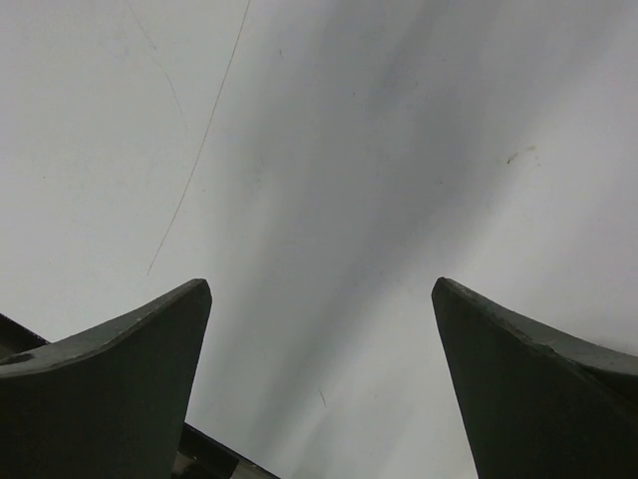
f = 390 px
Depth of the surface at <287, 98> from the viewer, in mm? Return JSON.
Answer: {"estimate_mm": 232}
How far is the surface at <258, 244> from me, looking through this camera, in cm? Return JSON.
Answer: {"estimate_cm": 25.5}
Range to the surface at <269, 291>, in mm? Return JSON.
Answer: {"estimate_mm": 261}
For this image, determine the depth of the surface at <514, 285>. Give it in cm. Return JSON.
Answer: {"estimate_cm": 23.2}
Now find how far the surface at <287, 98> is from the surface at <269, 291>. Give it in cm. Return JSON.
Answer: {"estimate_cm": 12.3}
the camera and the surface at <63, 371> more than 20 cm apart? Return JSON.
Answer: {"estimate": false}
